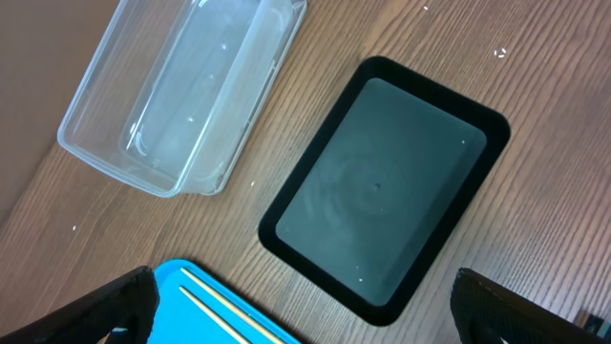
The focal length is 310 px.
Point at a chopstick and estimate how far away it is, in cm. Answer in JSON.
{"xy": [239, 311], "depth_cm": 39.4}
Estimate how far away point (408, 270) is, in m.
0.37
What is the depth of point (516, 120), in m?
0.37
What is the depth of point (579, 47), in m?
0.36
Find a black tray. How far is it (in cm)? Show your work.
Location: (408, 157)
Endpoints: (318, 285), (444, 88)
Span in pixels = sqrt((444 - 318)^2 + (285 - 88)^2) = 234 px
Physical span: about 27.9 cm
Depth = focal length * physical span / span in pixels = 310 * 27.9 / 234 = 37.0 cm
